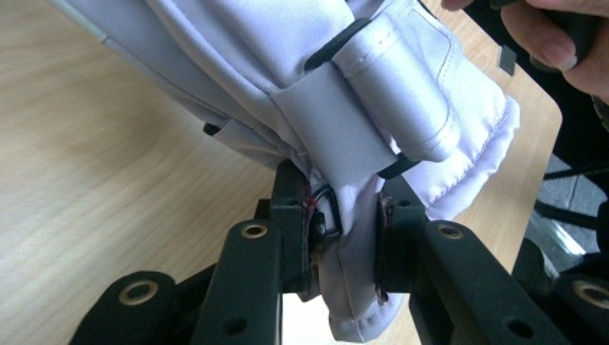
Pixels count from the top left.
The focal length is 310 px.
Order pixel (92, 19) and pixel (66, 25) by distance to the camera: which is closest?
=> pixel (92, 19)
camera to the lilac fabric at pixel (302, 65) distance pls
[cm]
=> 7.5 cm
Which of the two, pixel (385, 22) or pixel (145, 173), is further from the camera?
=> pixel (145, 173)
I'd like to know which is nearer the camera: pixel (517, 247) or pixel (76, 256).
=> pixel (76, 256)
From this vantage point, how far off is pixel (257, 178)? [cm]
=> 20.3 cm
what's the real distance the lilac fabric at pixel (302, 65) to pixel (145, 173)
[cm]
=> 14.2 cm
